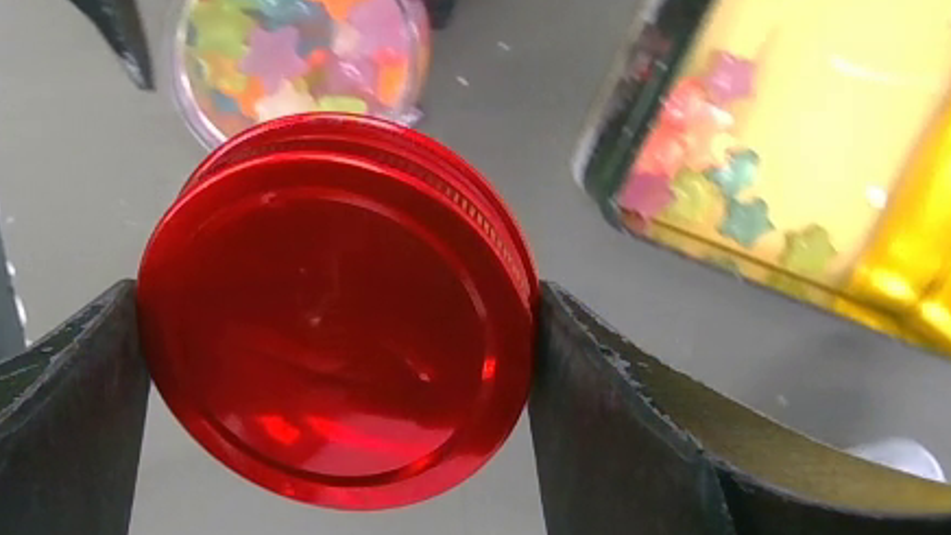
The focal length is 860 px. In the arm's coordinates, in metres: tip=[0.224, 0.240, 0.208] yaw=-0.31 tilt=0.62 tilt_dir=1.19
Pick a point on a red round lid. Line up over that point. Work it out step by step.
Red round lid: at (336, 289)
Spot straight below the gripper: (342, 304)
Offset right in the image ≈ -0.002 m
Offset up in the image ≈ 0.009 m
Image right, in the arm's axes = (cos(yaw), sin(yaw)) = (cos(-0.31), sin(-0.31)) = (0.952, -0.305)
Image up, in the arm's axes = (-sin(yaw), cos(yaw)) = (0.305, 0.952)
Move = offset right * image right + offset up * image up = -0.002 * (0.952, -0.305) + 0.009 * (0.305, 0.952) = (0.001, 0.009) m
Goal = tip + move = (0.224, 0.240) + (0.001, 0.009) = (0.225, 0.249) m
Length of the move = sqrt(0.001^2 + 0.009^2) = 0.009 m
Lined up before moving (within 0.02 m)? 0.009 < 0.02, so yes
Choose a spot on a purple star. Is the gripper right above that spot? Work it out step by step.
Purple star: at (269, 60)
Spot straight below the gripper: (342, 304)
Offset right in the image ≈ -0.019 m
Offset up in the image ≈ 0.029 m
Image right, in the arm's axes = (cos(yaw), sin(yaw)) = (cos(-0.31), sin(-0.31)) = (0.952, -0.305)
Image up, in the arm's axes = (-sin(yaw), cos(yaw)) = (0.305, 0.952)
Move = offset right * image right + offset up * image up = -0.019 * (0.952, -0.305) + 0.029 * (0.305, 0.952) = (-0.009, 0.033) m
Goal = tip + move = (0.224, 0.240) + (-0.009, 0.033) = (0.215, 0.273) m
Length of the move = sqrt((-0.009)^2 + 0.033^2) = 0.034 m
Lined up (within 0.02 m)? 0.034 >= 0.02, so no
